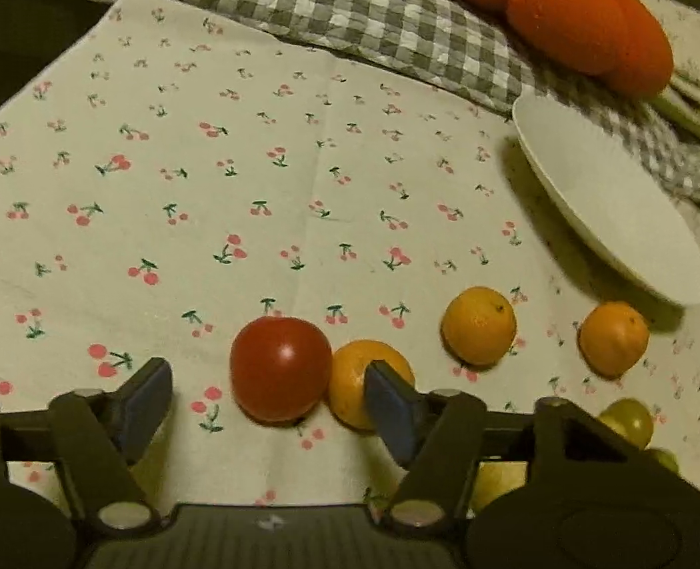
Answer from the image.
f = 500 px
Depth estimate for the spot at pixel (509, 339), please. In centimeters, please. 22.1 centimeters
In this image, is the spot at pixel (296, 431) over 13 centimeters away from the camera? Yes
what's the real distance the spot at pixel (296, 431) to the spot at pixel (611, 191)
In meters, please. 0.351 meters
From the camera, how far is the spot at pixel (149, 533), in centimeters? 5.7 centimeters
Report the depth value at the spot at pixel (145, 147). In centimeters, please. 23.5 centimeters
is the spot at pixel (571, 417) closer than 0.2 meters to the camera Yes
